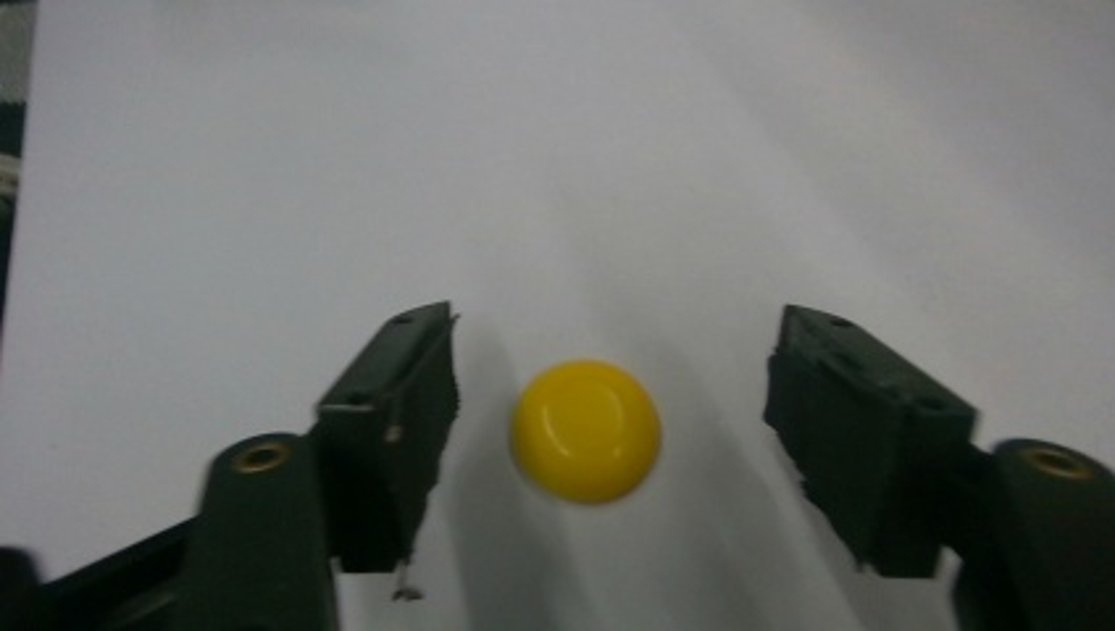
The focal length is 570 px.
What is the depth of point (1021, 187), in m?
0.151
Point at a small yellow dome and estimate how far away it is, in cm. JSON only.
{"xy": [587, 429], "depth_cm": 11.0}
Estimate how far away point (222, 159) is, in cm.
15.5
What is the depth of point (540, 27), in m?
0.186
